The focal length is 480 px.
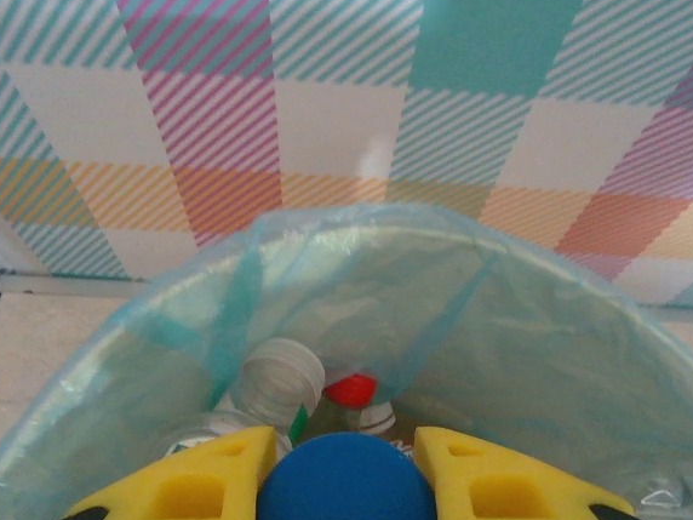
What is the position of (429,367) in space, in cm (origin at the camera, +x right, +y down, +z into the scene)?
(4.7, 6.1, 26.9)

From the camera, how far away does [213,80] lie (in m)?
0.315

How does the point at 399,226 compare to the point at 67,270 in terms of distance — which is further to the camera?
the point at 67,270

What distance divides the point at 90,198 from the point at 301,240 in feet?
1.017

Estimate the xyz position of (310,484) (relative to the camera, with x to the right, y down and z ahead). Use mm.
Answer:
(-6, 36, 75)

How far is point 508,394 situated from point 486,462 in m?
0.194

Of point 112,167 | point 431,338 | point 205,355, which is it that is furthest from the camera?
point 112,167

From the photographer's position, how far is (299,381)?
8.99 inches

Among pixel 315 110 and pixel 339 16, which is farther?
pixel 315 110

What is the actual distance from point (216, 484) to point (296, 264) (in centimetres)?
13.0

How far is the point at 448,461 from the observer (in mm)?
74

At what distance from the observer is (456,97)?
323mm

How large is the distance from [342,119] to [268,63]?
2.53 inches

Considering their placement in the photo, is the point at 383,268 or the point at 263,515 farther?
the point at 383,268

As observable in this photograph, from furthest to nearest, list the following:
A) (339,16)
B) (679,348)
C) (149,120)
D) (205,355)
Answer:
1. (149,120)
2. (339,16)
3. (205,355)
4. (679,348)

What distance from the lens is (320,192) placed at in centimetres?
40.4

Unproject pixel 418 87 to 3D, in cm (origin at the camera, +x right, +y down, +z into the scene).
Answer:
(4.8, -11.3, 31.7)

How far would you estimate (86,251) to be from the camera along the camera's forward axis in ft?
1.577

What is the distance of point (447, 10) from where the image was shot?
0.274 meters

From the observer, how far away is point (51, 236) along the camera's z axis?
1.515ft

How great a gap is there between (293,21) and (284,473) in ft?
0.881

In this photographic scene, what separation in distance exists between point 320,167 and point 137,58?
0.147 metres

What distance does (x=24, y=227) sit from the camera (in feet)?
1.474
